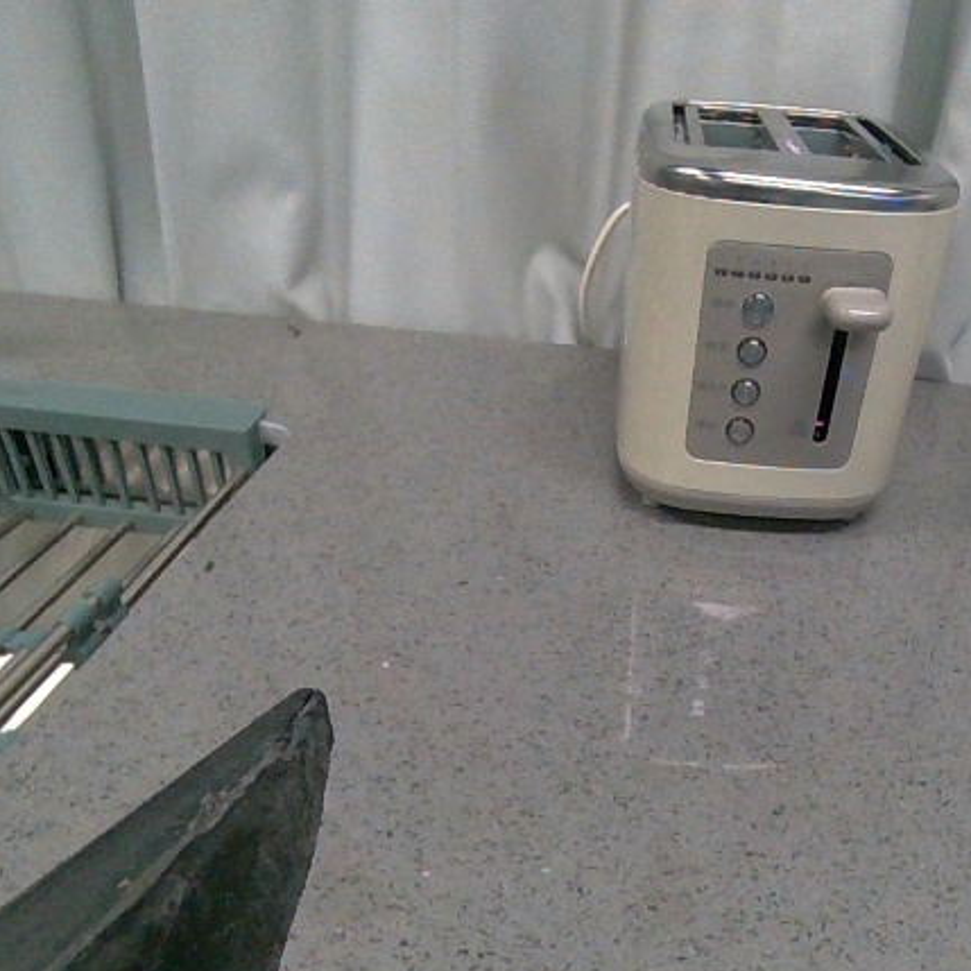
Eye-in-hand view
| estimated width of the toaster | 14.2 cm |
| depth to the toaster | 39.7 cm |
